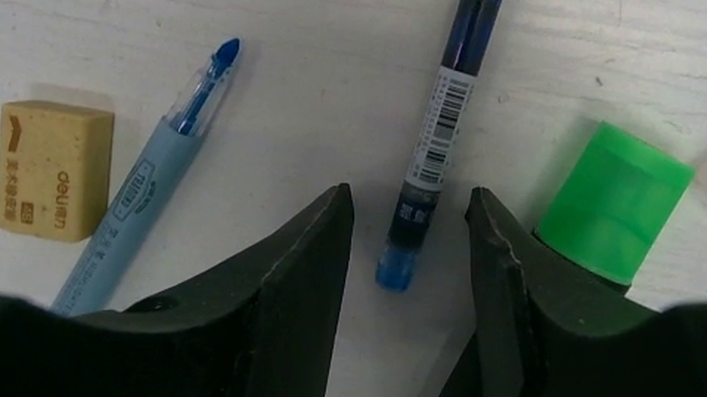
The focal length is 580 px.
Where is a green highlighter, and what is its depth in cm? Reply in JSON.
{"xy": [608, 211], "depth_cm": 13.4}
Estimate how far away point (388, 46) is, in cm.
14.5
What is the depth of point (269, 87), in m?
0.15
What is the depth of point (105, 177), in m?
0.15
